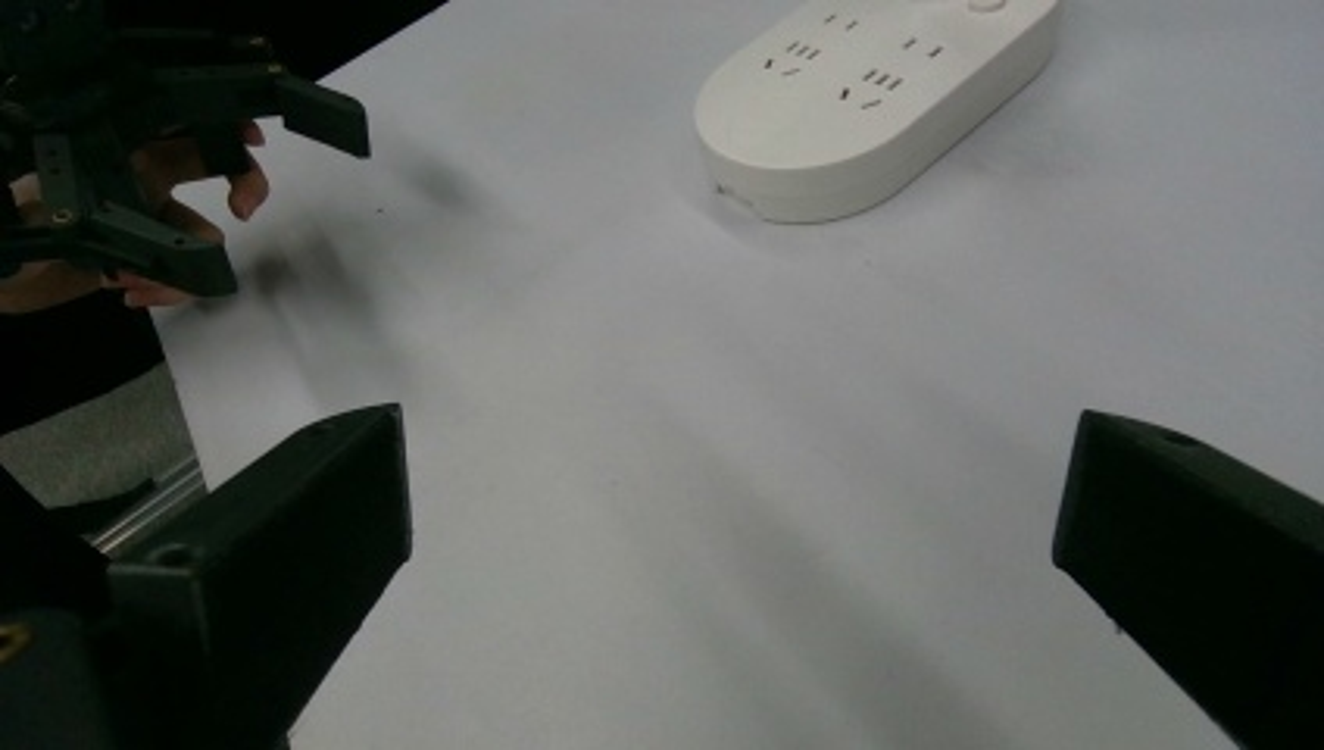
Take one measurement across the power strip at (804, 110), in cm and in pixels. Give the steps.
True span ≈ 12.1 cm
Opposite edges: (697, 110), (991, 110)
Span in pixels = 991 - 697 = 294 px
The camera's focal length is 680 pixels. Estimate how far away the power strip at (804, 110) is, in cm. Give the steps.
Distance from the camera = focal length * true span / span in pixels = 680 * 12.1 / 294 = 28.0 cm
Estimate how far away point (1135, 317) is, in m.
0.216
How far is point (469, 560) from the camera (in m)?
0.234
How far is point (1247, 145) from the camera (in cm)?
24.1
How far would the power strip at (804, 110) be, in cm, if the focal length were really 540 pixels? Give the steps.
Distance from the camera = focal length * true span / span in pixels = 540 * 12.1 / 294 = 22.2 cm
